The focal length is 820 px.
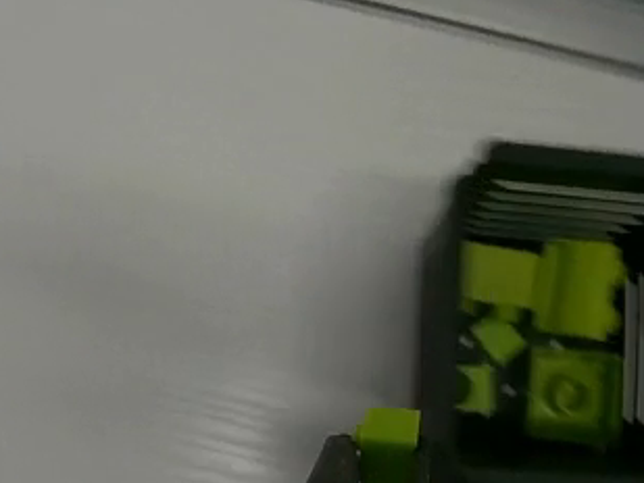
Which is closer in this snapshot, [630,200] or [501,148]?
[501,148]

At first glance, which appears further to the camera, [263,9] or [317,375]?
[263,9]

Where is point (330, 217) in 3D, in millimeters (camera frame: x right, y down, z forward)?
(4, -8, 309)

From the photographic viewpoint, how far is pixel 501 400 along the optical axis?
0.931 ft

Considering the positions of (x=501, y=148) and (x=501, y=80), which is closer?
(x=501, y=148)

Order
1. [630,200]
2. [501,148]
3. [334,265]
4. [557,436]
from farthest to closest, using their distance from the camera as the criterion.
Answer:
[334,265] → [557,436] → [630,200] → [501,148]

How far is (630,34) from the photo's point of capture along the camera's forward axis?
0.334m

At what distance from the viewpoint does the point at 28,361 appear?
0.985ft

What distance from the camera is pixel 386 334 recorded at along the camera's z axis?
0.302m

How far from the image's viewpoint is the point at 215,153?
314 millimetres

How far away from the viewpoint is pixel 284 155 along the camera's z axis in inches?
12.35

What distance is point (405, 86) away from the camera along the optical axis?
1.044ft

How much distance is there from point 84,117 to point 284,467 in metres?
0.147

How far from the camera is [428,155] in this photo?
1.029 feet

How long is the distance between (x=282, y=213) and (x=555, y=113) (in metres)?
0.112

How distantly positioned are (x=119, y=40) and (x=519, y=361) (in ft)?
0.617

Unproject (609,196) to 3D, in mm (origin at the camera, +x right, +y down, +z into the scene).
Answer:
(80, -13, 223)

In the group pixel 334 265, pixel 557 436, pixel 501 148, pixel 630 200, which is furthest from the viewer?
pixel 334 265

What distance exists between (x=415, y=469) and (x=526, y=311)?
16.3 cm

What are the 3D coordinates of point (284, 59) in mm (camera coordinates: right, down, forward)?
(-13, -68, 320)

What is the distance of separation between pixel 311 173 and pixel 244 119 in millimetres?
32

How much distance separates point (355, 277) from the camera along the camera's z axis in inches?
12.03

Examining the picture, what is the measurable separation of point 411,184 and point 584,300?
0.085 m
